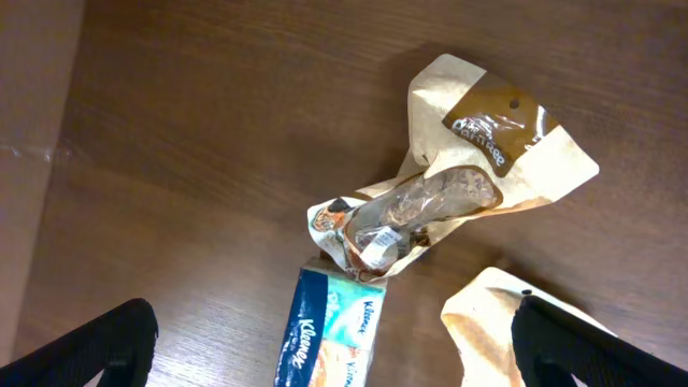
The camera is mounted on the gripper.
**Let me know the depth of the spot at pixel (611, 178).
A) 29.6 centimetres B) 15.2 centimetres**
A) 29.6 centimetres

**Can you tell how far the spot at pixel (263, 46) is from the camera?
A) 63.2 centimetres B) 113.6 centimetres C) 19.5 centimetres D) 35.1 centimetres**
D) 35.1 centimetres

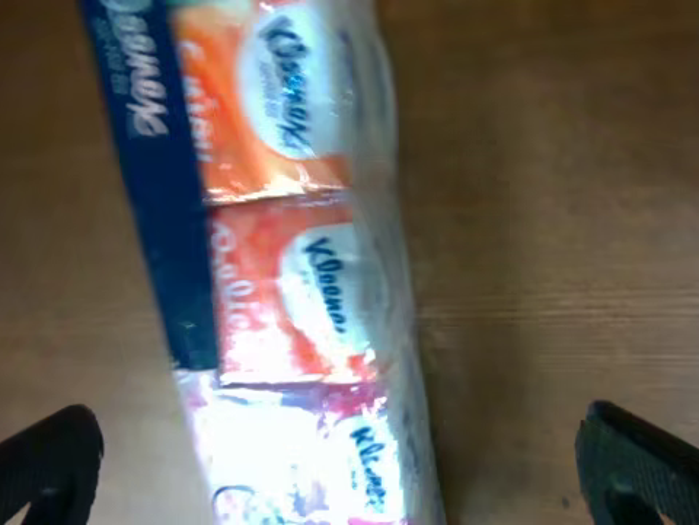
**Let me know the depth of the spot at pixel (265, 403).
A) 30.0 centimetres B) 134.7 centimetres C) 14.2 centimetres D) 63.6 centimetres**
C) 14.2 centimetres

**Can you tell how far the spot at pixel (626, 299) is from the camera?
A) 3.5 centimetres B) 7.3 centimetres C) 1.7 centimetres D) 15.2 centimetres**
D) 15.2 centimetres

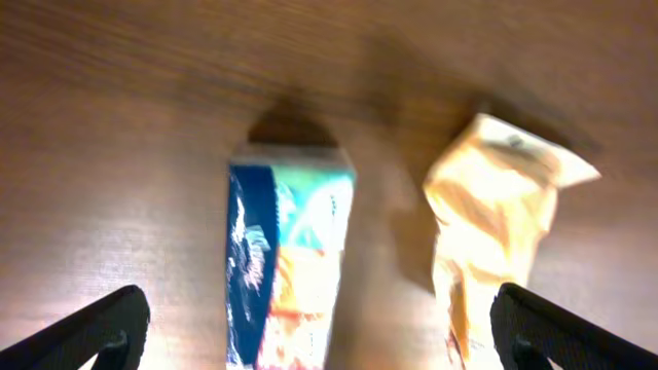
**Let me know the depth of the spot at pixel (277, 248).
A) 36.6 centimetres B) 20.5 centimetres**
B) 20.5 centimetres

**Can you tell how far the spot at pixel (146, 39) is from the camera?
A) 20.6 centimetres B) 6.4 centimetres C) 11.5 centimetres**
A) 20.6 centimetres

